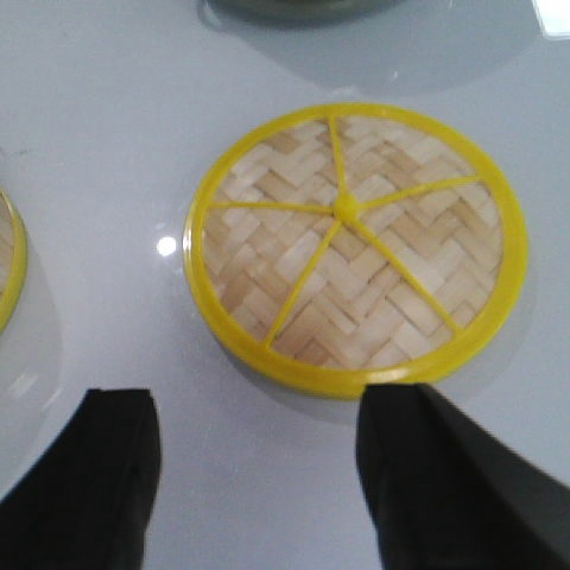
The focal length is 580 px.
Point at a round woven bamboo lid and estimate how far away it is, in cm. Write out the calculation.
Location: (356, 236)
Opposite edges: (190, 283), (520, 212)
Span in pixels = √((520 - 190)² + (283 - 212)²) = 338 px
True span ≈ 21.6 cm
Distance from the camera = focal length × true span / span in pixels = 580 × 21.6 / 338 = 37.1 cm
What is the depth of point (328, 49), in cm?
48.2
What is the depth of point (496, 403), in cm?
34.2
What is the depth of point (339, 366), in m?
0.346
